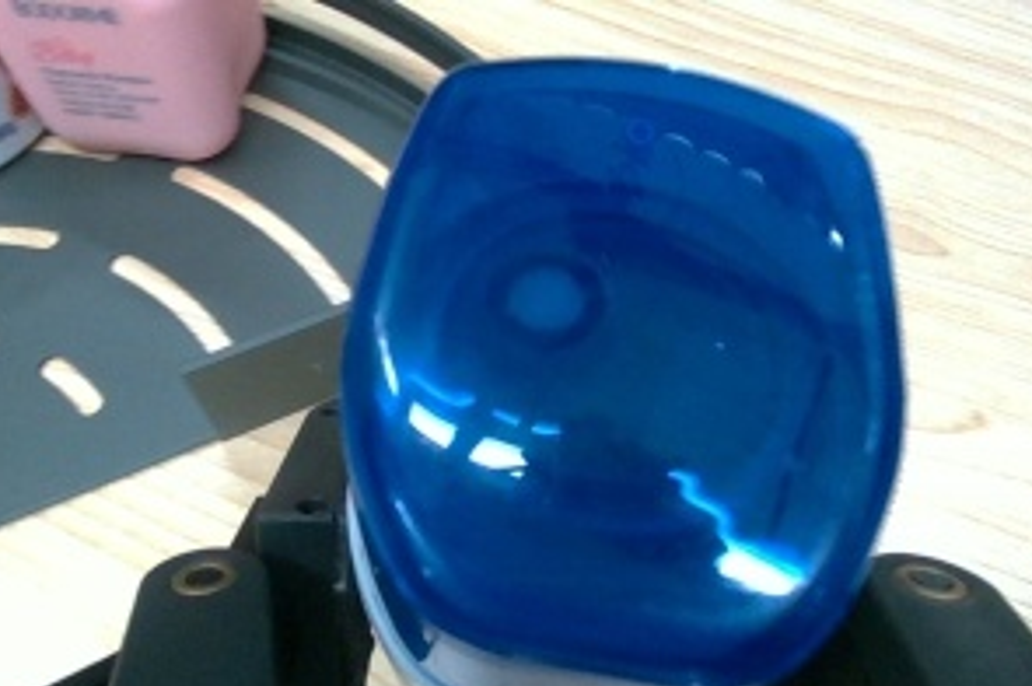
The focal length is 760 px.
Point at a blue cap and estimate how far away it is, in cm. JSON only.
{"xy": [736, 386], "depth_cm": 7.0}
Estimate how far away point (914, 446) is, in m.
0.222
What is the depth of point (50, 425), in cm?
22.0
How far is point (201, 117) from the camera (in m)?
0.239
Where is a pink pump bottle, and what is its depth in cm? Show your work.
Position in the image: (131, 68)
Endpoints: (15, 80), (250, 80)
Size in pixels = 250 - 15 = 235 px
Physical size ~ 7.0 cm
Distance from the camera = focal length * physical size / size in pixels = 760 * 7.0 / 235 = 22.6 cm
